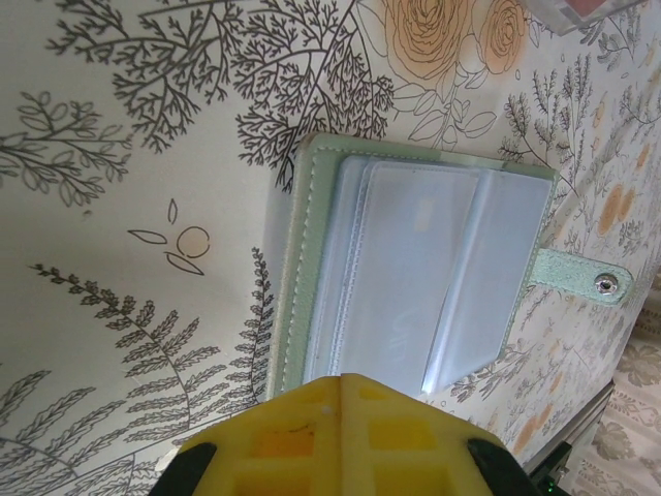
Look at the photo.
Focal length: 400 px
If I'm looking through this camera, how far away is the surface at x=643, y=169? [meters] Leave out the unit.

0.325

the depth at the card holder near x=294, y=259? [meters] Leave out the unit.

0.102

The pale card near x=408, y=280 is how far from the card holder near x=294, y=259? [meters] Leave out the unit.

0.044

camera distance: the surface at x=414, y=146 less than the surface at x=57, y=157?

no

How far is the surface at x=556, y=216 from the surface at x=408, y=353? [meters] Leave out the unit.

0.140

